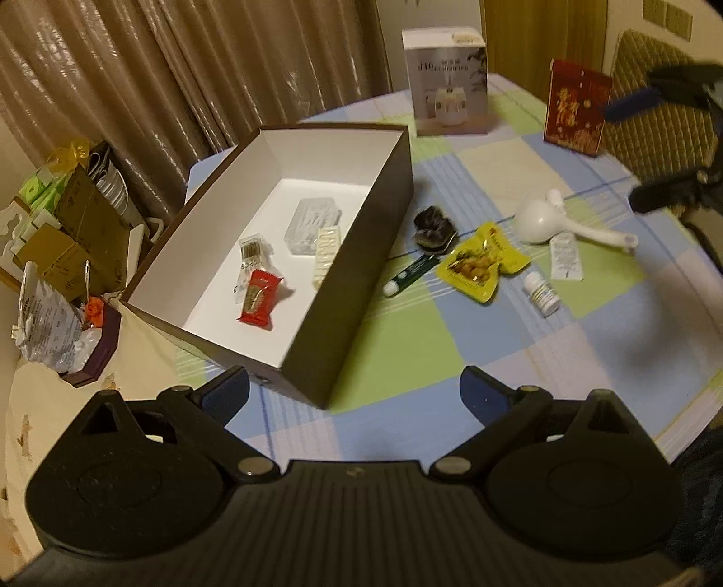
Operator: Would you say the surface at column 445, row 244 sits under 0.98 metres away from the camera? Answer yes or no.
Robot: yes
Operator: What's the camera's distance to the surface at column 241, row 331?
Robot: 0.406 metres
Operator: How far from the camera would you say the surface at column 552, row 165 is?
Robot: 0.468 metres
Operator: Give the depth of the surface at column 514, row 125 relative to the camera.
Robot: 0.549 metres
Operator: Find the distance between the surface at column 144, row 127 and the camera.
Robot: 1.225 metres
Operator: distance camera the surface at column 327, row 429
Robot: 0.317 metres
